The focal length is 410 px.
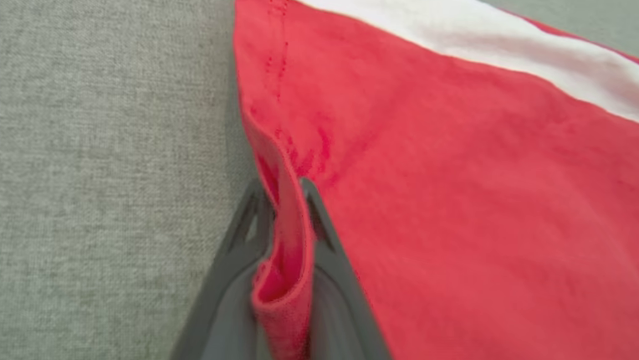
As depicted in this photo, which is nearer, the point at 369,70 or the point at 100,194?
the point at 100,194

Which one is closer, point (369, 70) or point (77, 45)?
point (77, 45)

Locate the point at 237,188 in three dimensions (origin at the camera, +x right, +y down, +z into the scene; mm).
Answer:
(-24, 3, 121)

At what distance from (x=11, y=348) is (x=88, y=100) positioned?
2.75 inches

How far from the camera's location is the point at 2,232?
9.0 cm

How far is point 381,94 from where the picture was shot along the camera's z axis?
5.84 inches

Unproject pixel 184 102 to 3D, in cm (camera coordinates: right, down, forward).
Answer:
(-4.4, -2.5, 12.8)

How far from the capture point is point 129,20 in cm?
13.5

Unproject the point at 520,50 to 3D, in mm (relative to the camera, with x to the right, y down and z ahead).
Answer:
(88, -57, 190)

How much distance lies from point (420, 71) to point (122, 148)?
113 mm

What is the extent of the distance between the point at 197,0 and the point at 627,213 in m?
0.192

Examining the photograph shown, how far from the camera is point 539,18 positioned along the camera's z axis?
0.850 feet

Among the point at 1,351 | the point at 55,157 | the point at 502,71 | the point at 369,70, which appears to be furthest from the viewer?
the point at 502,71

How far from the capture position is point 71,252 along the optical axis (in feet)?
0.311

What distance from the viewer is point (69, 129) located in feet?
0.355

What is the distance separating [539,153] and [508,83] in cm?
3.2

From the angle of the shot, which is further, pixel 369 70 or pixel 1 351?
pixel 369 70

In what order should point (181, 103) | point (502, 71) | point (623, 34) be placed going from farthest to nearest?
point (623, 34) → point (502, 71) → point (181, 103)

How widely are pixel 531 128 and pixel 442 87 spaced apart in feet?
0.141

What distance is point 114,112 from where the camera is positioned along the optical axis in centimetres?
11.6

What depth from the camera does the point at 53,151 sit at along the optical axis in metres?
0.104

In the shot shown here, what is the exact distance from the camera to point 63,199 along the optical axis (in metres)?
0.099

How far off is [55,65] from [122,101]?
0.024 meters
